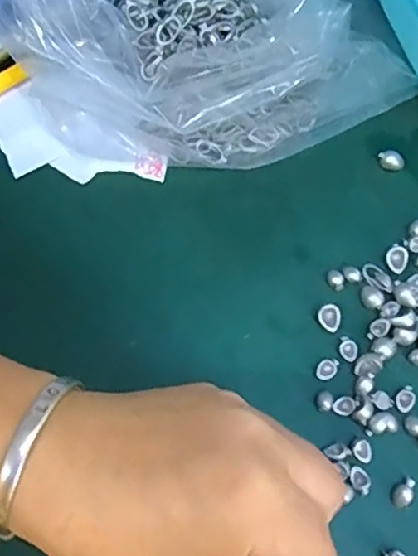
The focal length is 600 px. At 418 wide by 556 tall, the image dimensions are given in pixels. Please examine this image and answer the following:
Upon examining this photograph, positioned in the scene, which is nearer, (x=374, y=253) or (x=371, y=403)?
(x=371, y=403)

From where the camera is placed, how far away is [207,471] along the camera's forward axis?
0.593 feet

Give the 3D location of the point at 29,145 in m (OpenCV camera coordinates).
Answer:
(-0.093, -0.069, 0.310)

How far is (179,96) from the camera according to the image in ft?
0.975

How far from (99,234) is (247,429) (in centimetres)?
14.2

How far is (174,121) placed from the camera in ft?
0.990

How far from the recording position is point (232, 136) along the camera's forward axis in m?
0.311

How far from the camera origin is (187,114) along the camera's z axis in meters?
0.303

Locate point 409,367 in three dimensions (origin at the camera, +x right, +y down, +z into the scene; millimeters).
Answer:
(90, 40, 272)

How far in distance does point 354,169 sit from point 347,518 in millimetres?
170

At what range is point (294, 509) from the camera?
189 millimetres

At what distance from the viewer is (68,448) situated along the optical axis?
19.0 cm

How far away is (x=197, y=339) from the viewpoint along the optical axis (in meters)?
0.277

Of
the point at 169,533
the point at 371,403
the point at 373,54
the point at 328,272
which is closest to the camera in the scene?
the point at 169,533

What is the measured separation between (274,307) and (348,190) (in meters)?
0.075

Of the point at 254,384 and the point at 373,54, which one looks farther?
the point at 373,54

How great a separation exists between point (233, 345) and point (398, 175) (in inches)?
5.01

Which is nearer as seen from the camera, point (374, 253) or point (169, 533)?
point (169, 533)

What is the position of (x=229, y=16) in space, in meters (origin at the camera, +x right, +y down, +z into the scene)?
(0.010, -0.133, 0.302)

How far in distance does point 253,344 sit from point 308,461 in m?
0.078

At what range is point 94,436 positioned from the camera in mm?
194

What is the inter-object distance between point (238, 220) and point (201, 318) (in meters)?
0.056

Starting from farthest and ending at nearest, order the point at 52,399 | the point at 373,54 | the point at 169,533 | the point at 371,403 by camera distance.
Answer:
the point at 373,54, the point at 371,403, the point at 52,399, the point at 169,533
